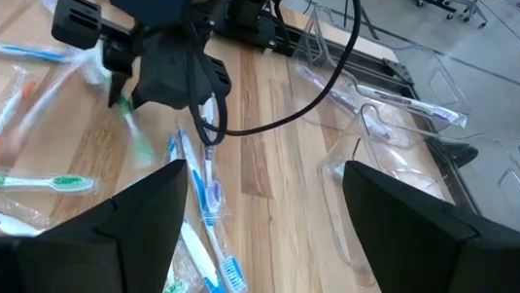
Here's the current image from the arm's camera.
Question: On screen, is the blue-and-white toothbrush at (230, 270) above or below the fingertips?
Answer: below

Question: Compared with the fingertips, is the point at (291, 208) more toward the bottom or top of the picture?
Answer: bottom

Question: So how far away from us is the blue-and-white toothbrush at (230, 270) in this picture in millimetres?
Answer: 287 millimeters

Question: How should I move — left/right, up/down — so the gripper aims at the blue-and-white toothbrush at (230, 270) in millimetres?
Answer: 14 millimeters to the left, 173 millimeters down

